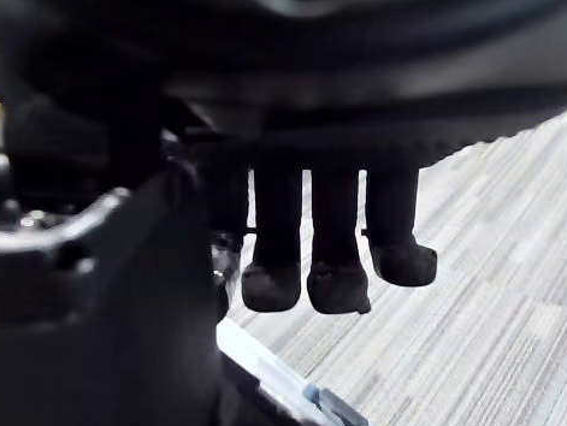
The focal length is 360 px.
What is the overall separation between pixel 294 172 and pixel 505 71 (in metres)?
0.06

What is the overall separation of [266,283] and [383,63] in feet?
0.26

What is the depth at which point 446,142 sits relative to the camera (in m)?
0.07

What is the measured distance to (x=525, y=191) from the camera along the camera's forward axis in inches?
36.72

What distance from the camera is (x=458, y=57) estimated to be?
0.05m

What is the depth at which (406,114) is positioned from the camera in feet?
0.20

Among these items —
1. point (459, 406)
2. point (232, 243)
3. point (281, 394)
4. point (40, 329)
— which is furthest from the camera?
point (459, 406)

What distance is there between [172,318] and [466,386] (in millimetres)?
713

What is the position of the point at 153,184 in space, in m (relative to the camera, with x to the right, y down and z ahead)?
(-0.020, -0.004, 0.057)

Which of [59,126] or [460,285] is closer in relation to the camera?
[59,126]

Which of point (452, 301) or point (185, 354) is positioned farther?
point (452, 301)

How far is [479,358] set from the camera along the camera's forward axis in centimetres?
64.8

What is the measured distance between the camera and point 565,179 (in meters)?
0.92

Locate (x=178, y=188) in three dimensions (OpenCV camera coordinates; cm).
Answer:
(-1.8, -0.4, 6.2)

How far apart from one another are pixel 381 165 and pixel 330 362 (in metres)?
0.73

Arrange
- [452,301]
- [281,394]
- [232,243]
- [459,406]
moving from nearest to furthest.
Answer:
[232,243] → [281,394] → [459,406] → [452,301]

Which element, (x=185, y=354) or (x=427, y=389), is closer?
(x=185, y=354)

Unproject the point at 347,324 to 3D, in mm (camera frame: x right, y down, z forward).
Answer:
(143, 250, 793)

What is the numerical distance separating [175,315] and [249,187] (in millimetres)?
57

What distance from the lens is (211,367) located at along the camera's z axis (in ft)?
0.23

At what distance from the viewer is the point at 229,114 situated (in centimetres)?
6.0

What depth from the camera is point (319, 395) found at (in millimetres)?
179

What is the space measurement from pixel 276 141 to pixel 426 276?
0.275ft
